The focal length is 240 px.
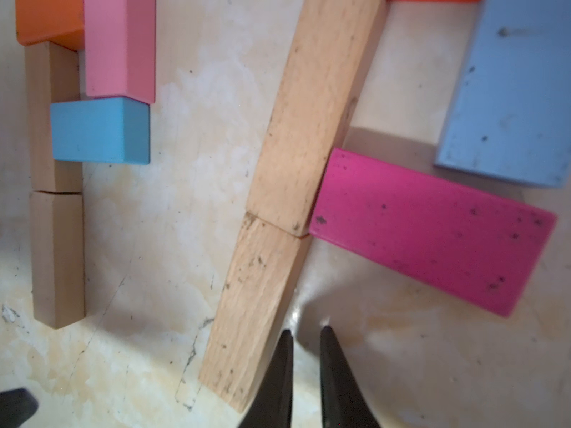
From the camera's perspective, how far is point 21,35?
14.1 cm

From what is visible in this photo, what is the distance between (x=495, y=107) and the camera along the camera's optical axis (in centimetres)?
5.8

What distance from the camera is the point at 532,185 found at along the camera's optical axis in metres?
0.059

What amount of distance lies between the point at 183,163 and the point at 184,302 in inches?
2.62

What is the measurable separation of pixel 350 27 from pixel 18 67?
0.748ft

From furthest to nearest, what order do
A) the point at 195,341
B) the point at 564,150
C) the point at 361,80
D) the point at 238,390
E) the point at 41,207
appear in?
the point at 41,207 → the point at 195,341 → the point at 238,390 → the point at 361,80 → the point at 564,150

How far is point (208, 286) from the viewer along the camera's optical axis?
12.1 centimetres

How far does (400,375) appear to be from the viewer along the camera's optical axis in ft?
0.286

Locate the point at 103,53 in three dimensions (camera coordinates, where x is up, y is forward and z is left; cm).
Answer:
(6.9, 11.6, 8.4)

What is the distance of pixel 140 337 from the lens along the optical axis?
0.146 m

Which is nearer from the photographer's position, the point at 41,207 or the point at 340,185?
the point at 340,185

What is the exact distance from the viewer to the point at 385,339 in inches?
3.48

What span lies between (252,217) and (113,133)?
82 millimetres

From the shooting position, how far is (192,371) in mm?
131

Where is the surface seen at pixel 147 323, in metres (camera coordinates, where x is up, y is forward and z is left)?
(-0.058, 0.142, 0.077)

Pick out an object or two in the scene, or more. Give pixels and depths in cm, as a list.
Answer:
- pink block (118,49): 11.2 cm
- magenta block (428,234): 6.7 cm
- orange block (48,20): 13.1 cm
- light blue block (529,93): 5.5 cm

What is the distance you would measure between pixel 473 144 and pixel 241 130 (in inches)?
3.33

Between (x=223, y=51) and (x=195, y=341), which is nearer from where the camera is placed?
(x=223, y=51)
